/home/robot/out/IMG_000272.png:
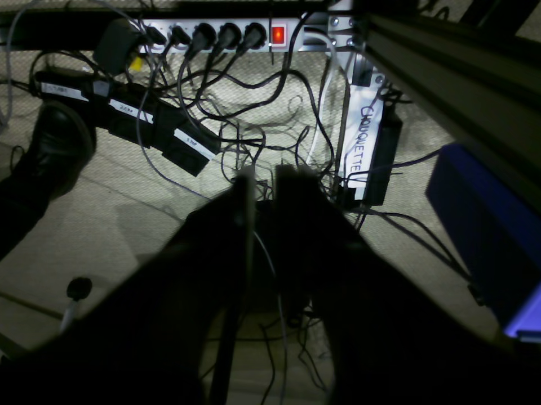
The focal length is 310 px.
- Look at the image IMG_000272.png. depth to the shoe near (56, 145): 695 millimetres.
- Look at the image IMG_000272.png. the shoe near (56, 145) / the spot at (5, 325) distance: 1013 millimetres.
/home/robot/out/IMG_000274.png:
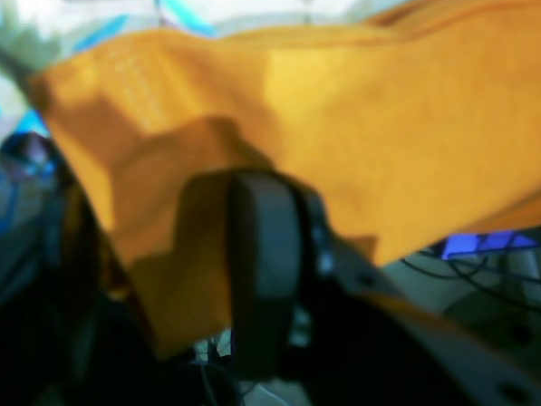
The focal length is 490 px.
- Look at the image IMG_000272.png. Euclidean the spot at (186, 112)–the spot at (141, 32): 156 millimetres.
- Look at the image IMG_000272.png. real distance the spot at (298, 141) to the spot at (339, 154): 101 millimetres.
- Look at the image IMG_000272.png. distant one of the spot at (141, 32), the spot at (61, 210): The spot at (61, 210).
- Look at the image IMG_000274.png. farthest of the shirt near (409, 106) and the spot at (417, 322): The shirt near (409, 106).
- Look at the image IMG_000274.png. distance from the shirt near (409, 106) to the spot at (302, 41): 36 millimetres.
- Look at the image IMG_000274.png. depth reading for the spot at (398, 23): 130 millimetres.
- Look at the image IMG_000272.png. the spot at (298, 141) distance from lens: 668 millimetres.
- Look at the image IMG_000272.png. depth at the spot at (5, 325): 1229 millimetres.
